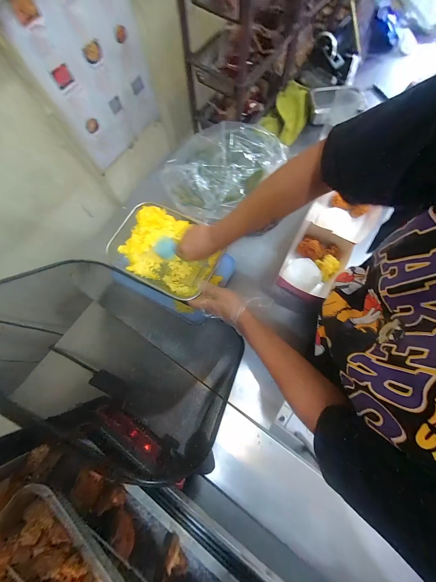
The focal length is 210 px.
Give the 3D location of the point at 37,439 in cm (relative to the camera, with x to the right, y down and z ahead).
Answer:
(-32.5, 26.8, 38.3)

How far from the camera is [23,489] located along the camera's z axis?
0.32 m

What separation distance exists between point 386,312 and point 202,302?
1.029ft

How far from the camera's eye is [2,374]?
81.1cm

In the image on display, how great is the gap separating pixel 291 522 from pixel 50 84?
1.12 m

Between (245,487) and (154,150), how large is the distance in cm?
103.1

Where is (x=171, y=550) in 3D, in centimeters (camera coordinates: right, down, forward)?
(-7.4, 40.9, 33.5)

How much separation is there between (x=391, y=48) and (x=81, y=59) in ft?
3.36

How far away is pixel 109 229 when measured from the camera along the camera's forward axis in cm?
65.4

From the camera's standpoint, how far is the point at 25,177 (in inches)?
23.24

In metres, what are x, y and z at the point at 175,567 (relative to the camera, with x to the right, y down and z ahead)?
(-0.066, 0.429, 0.330)

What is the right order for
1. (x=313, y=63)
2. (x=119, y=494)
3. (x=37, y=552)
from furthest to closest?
(x=313, y=63), (x=119, y=494), (x=37, y=552)

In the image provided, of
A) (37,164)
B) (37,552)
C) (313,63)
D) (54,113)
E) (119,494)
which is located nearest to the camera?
(37,552)

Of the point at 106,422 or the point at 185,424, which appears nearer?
the point at 106,422

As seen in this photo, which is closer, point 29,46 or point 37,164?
point 29,46

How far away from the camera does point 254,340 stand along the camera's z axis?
389mm

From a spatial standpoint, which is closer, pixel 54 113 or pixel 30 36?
pixel 30 36

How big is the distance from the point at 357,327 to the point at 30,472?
1.852ft

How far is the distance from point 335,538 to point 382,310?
53.1 centimetres

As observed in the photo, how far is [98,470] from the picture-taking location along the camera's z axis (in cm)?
39.2

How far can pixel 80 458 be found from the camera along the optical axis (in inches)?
15.58

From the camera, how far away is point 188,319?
554 millimetres

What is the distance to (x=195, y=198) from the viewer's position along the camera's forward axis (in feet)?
1.80
